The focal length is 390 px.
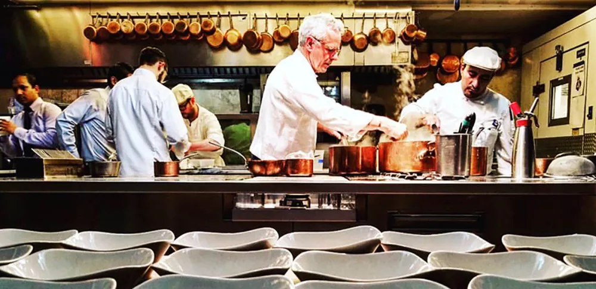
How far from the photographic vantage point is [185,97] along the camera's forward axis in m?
3.36

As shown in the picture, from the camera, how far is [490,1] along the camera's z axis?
3.52 metres

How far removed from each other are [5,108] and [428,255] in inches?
173

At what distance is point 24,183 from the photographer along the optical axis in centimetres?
137

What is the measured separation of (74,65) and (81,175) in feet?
7.52

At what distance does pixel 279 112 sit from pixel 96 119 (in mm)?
1613

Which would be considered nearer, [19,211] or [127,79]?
[19,211]

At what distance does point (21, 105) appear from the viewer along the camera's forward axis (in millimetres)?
3584

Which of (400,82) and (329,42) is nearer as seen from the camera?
(329,42)

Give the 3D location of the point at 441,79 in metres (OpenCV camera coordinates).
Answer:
(1.51, -0.68, 4.15)

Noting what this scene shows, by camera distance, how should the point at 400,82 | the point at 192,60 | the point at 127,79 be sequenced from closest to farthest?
the point at 127,79 < the point at 192,60 < the point at 400,82

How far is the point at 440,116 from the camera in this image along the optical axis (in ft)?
9.28

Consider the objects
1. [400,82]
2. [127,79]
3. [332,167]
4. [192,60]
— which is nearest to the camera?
[332,167]

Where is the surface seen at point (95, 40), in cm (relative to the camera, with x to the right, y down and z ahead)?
(-177, -92, 345)

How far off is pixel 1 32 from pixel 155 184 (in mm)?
3375

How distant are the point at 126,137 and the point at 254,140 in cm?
85

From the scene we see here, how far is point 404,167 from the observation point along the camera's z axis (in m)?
1.55

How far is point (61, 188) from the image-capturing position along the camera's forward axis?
4.49ft

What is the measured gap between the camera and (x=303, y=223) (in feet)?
4.43

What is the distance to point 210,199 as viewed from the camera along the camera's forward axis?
4.46ft

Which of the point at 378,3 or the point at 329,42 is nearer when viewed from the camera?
the point at 329,42

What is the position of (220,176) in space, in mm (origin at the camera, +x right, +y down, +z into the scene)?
(-323, 135, 1637)

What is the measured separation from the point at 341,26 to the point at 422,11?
5.85 feet
